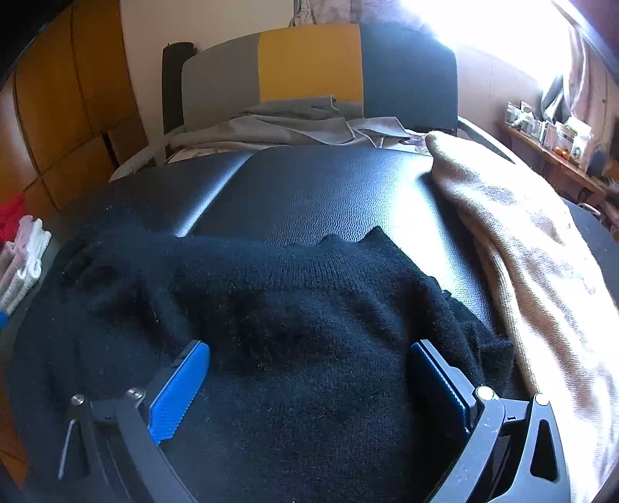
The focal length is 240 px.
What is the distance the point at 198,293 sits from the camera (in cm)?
12.2

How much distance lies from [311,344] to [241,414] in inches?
1.82

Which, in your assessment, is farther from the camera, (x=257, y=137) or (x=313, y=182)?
(x=257, y=137)

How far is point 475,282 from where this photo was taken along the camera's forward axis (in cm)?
16.0

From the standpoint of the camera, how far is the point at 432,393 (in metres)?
0.08

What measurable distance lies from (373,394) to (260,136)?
28.25 inches

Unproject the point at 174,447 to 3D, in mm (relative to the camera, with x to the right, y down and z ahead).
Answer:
(-60, 80, 69)

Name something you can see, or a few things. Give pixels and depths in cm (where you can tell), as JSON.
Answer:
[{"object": "beige garment", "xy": [522, 248]}, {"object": "sweater", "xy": [290, 310], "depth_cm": 11.4}]

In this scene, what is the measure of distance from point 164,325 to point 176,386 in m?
0.05

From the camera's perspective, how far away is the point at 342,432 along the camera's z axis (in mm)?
81

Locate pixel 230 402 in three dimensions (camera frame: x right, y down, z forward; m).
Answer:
(-0.036, 0.061, 0.091)

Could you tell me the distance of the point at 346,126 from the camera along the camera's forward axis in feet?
2.10

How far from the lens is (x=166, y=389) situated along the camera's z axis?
0.07m

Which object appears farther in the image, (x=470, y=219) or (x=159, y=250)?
(x=470, y=219)

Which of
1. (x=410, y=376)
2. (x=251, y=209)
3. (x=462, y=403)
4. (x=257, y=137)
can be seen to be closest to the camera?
(x=462, y=403)

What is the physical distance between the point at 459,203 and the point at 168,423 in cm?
27.3

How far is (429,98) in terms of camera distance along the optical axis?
24.94 inches

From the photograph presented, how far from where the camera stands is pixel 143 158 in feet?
2.12
